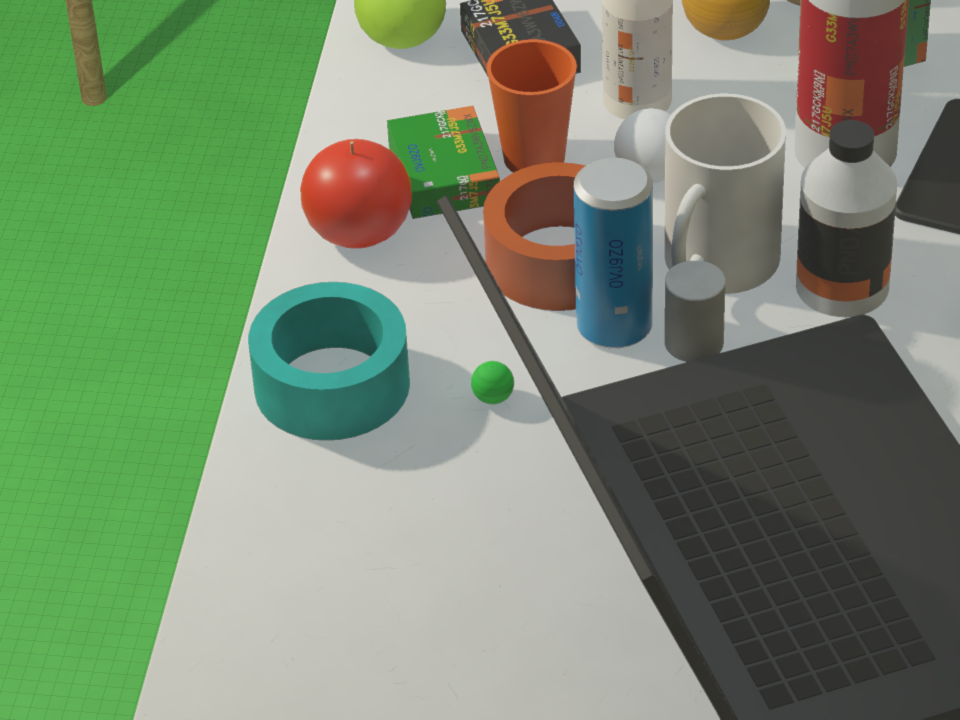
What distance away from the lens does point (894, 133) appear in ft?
7.190

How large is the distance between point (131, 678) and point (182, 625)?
31.20 inches

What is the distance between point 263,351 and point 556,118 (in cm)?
30.7

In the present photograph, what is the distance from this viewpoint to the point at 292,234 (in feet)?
7.152

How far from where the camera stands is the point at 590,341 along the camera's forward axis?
207.8 centimetres

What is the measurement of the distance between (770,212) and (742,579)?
0.304 m

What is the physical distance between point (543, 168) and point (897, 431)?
0.335m

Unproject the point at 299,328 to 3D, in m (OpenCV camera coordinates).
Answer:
(-0.124, -0.022, 2.068)

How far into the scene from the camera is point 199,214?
10.316ft

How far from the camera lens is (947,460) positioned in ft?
6.470

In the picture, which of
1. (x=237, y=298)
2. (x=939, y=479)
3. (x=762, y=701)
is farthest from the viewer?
(x=237, y=298)

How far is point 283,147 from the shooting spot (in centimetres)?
322.0

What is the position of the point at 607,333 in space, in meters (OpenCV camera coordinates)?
(0.088, -0.018, 2.065)

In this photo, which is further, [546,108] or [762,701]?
[546,108]

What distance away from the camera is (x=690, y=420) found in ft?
6.583

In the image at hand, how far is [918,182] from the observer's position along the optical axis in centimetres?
218.4

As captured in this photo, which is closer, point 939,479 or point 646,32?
point 939,479

